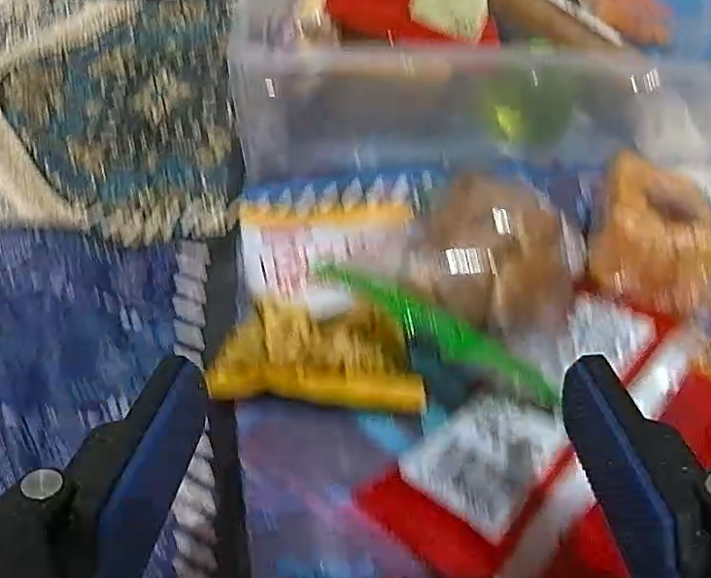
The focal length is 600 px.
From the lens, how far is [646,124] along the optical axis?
9.69 inches

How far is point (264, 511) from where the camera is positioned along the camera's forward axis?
0.596ft

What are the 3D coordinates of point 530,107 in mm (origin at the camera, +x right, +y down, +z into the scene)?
(73, -74, 232)

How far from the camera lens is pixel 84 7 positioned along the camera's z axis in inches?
12.11

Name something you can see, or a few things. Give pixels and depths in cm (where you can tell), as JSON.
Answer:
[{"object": "yellow packet", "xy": [319, 359], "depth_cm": 18.5}, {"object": "patchwork quilt", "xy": [76, 126], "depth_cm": 27.9}, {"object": "orange-brown pastry", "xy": [659, 233], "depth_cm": 18.1}, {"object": "clear plastic container", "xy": [387, 102]}]

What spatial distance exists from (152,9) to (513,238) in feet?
0.905

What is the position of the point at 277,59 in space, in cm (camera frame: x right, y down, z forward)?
(-2.8, -8.0, 20.0)

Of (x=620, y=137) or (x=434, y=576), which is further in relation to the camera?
(x=620, y=137)

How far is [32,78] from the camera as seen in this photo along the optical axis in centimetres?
27.5

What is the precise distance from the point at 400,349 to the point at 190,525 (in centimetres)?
9.1

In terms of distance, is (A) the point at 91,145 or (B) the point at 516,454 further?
(A) the point at 91,145

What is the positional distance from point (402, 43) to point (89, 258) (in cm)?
16.0

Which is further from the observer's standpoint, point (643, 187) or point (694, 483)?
point (643, 187)

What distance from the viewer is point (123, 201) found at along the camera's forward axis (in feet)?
0.857

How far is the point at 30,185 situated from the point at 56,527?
23.2cm

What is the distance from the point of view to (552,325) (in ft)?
0.537

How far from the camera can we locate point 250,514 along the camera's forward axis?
182mm

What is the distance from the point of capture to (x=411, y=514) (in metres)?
0.171
